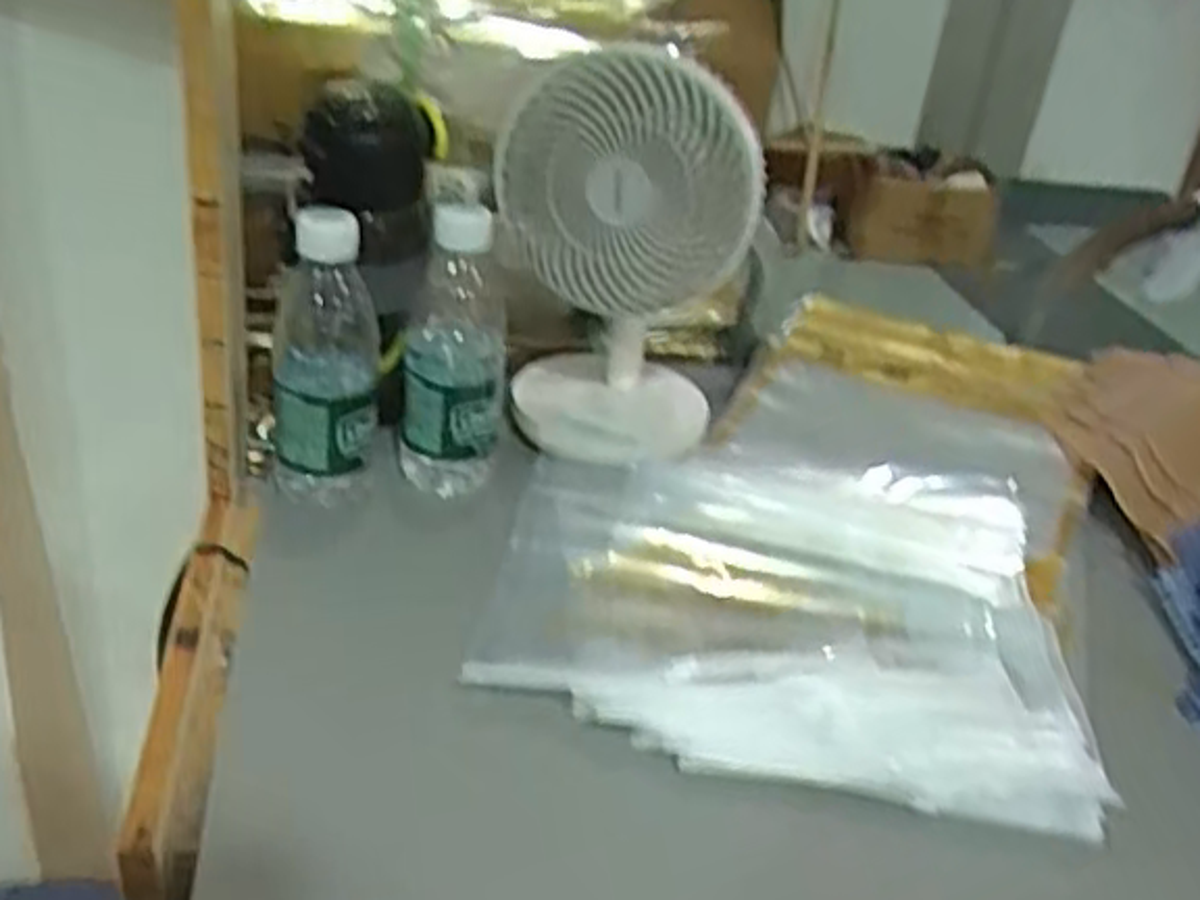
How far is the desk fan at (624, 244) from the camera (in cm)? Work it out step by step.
Edges: (627, 43), (627, 463)
Actual size ≈ 26.6 cm
Size in pixels = 463 - 43 = 420 px
Focal length ≈ 1180 px
Distance from the camera = focal length × actual size / size in pixels = 1180 × 26.6 / 420 = 74.7 cm
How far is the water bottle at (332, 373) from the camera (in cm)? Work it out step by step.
Edges: (324, 206), (324, 506)
Actual size ≈ 17.3 cm
Size in pixels = 506 - 206 = 300 px
Distance from the camera = focal length × actual size / size in pixels = 1180 × 17.3 / 300 = 68.0 cm
